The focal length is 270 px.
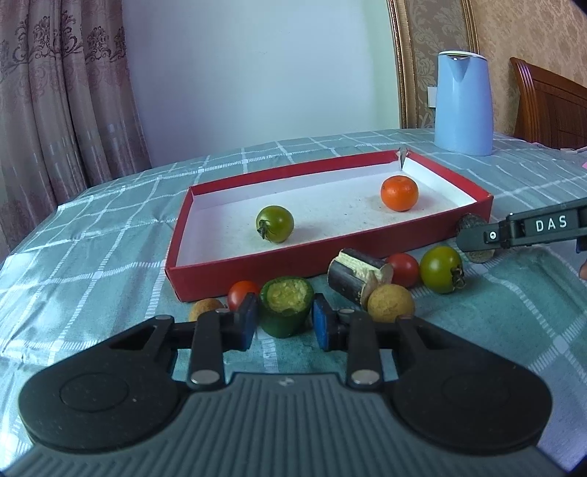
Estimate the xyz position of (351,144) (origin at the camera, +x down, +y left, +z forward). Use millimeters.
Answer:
(-200, -147, 580)

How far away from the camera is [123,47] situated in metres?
0.943

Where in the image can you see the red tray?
(330, 257)

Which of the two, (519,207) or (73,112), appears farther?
(73,112)

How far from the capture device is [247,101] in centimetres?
110.3

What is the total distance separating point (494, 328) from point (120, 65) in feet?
5.076

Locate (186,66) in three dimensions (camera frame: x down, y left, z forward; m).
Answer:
(-0.759, 0.453, 1.027)

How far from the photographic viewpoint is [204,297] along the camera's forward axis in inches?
7.83

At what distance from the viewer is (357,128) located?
3.653 feet

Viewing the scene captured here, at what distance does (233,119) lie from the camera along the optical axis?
3.768 ft

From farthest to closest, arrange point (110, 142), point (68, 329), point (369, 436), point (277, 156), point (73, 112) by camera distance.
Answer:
1. point (110, 142)
2. point (73, 112)
3. point (277, 156)
4. point (68, 329)
5. point (369, 436)

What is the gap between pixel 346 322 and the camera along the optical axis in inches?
3.97

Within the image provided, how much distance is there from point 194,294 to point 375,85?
45.15 inches

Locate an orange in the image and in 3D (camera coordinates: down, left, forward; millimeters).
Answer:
[399,192], at (-43, -121, 273)

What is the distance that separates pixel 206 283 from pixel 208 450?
16.2cm

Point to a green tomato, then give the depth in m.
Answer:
(275, 224), 0.245 m

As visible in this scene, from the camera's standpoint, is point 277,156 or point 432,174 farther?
point 277,156

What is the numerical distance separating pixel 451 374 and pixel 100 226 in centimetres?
45.5

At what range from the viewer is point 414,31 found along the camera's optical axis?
2.564ft

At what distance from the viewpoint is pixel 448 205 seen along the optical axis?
0.284m
